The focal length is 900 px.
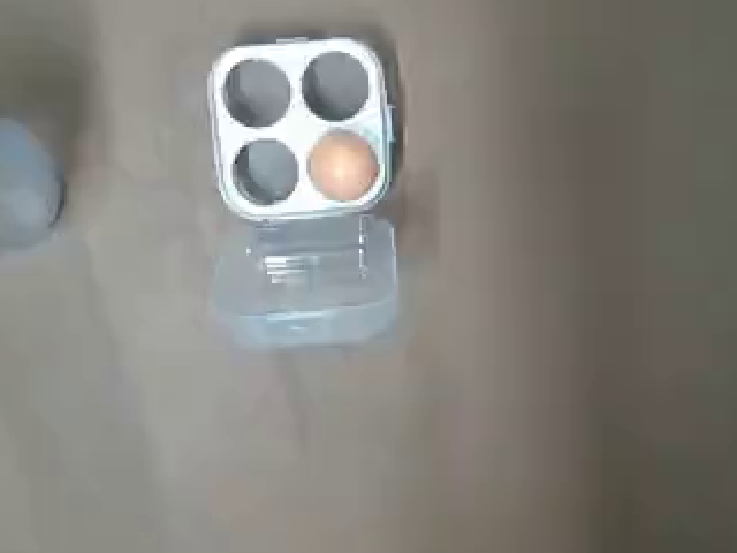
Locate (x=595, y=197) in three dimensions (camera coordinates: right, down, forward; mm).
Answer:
(146, -50, 580)

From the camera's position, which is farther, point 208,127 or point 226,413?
point 226,413

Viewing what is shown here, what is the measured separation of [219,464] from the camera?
61.8cm

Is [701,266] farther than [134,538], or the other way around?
[134,538]

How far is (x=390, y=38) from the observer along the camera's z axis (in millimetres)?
561

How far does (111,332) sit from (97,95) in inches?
6.08

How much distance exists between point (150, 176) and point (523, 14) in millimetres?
254

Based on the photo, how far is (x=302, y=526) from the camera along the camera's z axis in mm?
627

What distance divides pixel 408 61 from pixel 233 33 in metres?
0.11

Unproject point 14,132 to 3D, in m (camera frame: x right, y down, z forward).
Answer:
(-0.215, -0.087, 0.549)

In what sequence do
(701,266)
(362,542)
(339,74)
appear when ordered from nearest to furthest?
(339,74)
(701,266)
(362,542)

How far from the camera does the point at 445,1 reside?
0.56 m

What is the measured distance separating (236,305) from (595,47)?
0.907 ft

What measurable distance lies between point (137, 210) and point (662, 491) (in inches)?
16.05

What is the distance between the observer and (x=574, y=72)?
1.853 feet

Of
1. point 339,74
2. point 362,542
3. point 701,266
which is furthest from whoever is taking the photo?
point 362,542

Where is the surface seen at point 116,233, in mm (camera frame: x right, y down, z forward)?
(-165, -27, 586)

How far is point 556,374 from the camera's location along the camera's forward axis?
0.60 metres

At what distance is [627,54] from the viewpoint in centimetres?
56.2

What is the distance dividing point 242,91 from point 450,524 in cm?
32.7

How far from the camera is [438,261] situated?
0.59m

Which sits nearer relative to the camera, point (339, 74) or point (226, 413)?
point (339, 74)

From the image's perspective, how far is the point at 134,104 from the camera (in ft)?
1.87
